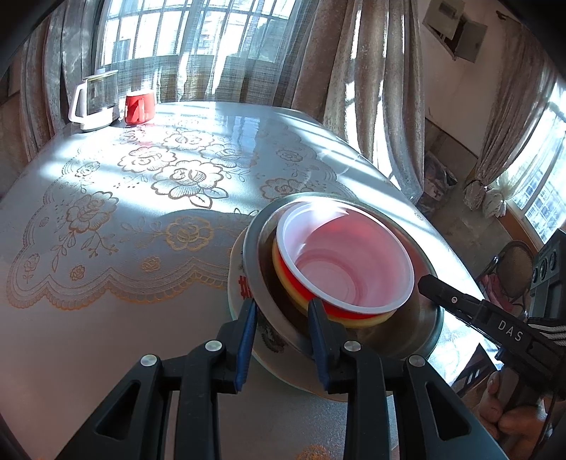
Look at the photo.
Relative to the camera, is the red bowl at (295, 283) nearer than the cream patterned plate at (237, 283)? Yes
How far off is the red mug at (140, 106) from whoever took this picture in metres? Just the number. 0.369
how far away is the yellow bowl at (354, 320) from the camera in this shot
In metres, please. Just the number. 0.126
What's the camera depth reading for the steel bowl at (417, 326) in metres? Just the number. 0.143
Which has more distance from the camera: the surface at (427, 211) or the surface at (119, 225)? surface at (427, 211)
is the white translucent bowl at (347, 262) closer than 0.1 m to the camera No
Taking depth into account, what's the distance between the white translucent bowl at (347, 262) and the steel bowl at (417, 326) in metres? Just the number. 0.089
